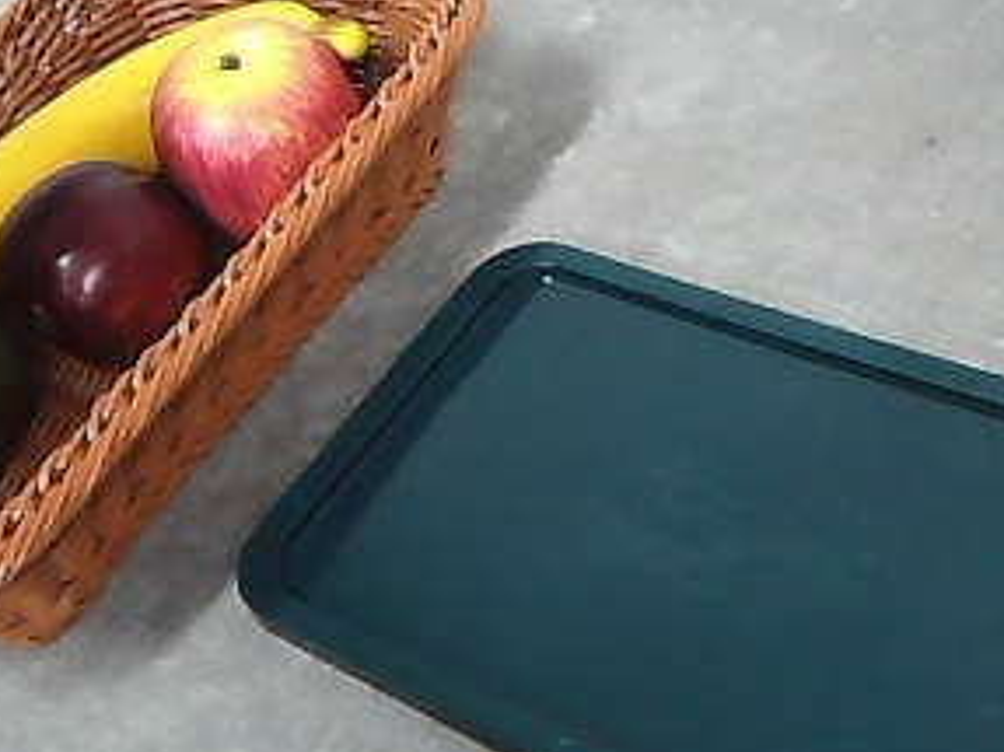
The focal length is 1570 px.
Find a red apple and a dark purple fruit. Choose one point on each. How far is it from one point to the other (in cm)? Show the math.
Red apple: pixel (257, 124), depth ≈ 49.9 cm
Dark purple fruit: pixel (106, 253), depth ≈ 49.0 cm
Offset across the image ≈ 6.2 cm
Depth offset = 49.9 - 49.0 = 0.9 cm
Straight-line distance = sqrt(offset across the image^2 + depth offset^2) = sqrt(6.2^2 + 0.9^2) = 6.3 cm
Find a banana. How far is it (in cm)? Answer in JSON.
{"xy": [96, 131], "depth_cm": 54.8}
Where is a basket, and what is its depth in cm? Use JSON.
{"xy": [236, 341], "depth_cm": 48.4}
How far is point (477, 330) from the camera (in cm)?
51.2
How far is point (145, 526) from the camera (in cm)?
49.4
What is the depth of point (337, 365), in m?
0.524
